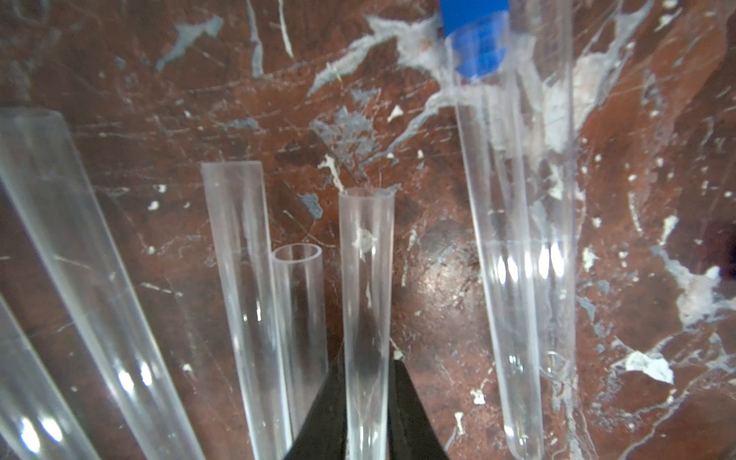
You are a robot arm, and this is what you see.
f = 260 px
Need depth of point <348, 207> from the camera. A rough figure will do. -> Approx. 8 cm
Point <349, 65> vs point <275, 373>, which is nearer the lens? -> Point <349, 65>
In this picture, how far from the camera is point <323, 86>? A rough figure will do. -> Approx. 7 cm
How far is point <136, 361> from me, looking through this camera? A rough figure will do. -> Approx. 10 cm
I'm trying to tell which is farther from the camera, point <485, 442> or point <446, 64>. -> Point <485, 442>
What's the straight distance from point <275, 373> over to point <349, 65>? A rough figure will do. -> Approx. 10 cm
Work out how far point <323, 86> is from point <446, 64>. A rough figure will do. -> Approx. 4 cm
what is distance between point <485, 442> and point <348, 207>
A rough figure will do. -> Approx. 12 cm
